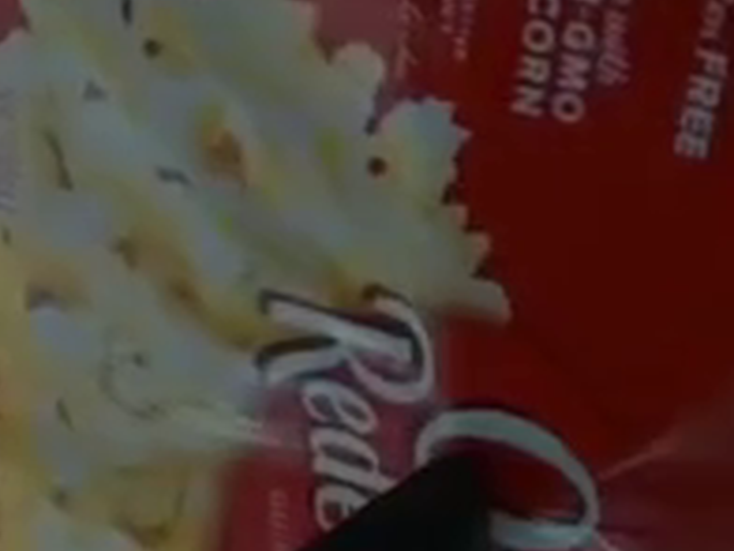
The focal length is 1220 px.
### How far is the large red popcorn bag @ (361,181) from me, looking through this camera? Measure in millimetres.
96 mm

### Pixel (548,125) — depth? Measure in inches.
3.5 in

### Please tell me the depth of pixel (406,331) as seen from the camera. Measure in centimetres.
10.0 cm

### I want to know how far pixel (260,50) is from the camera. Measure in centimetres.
9.6 cm

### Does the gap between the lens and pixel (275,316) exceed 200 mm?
no

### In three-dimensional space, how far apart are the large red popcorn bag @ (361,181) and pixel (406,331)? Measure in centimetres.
1.3 cm

